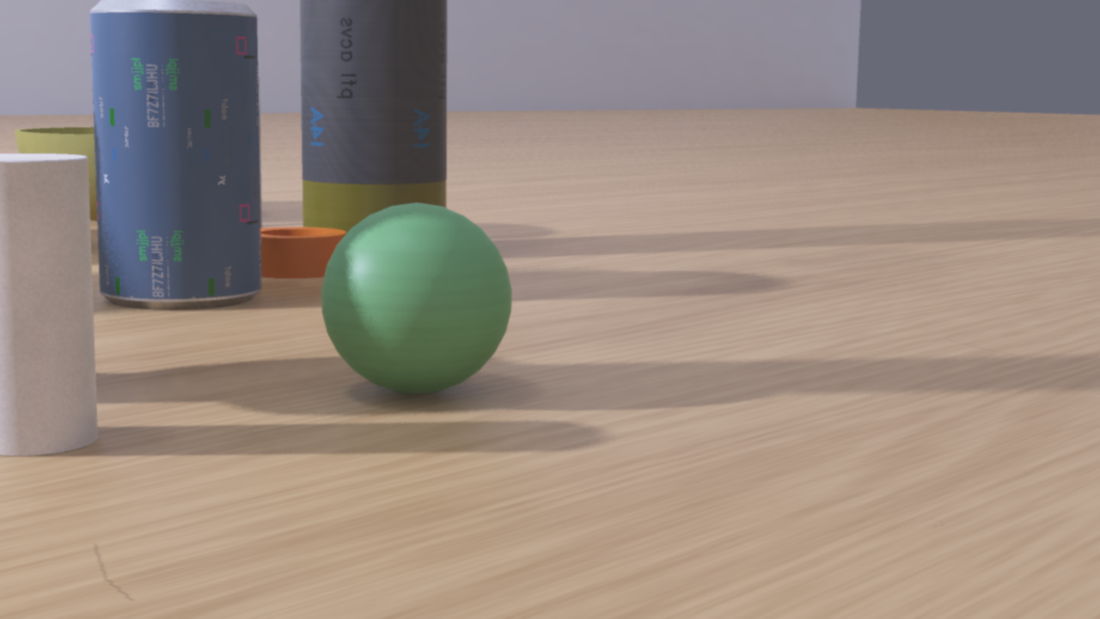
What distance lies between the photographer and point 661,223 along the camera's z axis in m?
0.953

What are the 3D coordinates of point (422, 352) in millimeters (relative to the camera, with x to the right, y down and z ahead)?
(-36, 12, 407)

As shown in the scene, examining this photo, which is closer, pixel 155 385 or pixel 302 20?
pixel 155 385

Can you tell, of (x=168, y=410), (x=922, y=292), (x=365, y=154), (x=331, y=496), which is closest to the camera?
(x=331, y=496)

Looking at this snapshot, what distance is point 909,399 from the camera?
435 mm

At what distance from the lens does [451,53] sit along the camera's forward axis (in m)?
3.926

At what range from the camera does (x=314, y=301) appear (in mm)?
606

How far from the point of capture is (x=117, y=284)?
578 millimetres

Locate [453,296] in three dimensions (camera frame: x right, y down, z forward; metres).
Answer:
(-0.027, -0.004, 0.405)

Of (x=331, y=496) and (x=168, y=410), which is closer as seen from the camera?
(x=331, y=496)

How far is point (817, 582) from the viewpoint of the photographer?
275 millimetres

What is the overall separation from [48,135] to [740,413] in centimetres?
59.9

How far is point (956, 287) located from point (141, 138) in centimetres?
37.2

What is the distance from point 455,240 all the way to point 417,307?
2.3 cm

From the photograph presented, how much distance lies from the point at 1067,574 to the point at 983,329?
291mm

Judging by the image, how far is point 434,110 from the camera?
2.427 feet

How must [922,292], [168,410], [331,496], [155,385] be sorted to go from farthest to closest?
1. [922,292]
2. [155,385]
3. [168,410]
4. [331,496]

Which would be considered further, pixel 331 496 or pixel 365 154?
pixel 365 154

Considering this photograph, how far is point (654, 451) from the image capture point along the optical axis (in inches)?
14.54

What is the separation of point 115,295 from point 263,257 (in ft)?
0.338

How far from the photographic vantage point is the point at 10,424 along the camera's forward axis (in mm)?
354

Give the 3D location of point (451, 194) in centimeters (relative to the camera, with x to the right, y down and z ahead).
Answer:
(-8.0, -9.3, 116.4)

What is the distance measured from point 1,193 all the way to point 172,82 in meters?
0.224
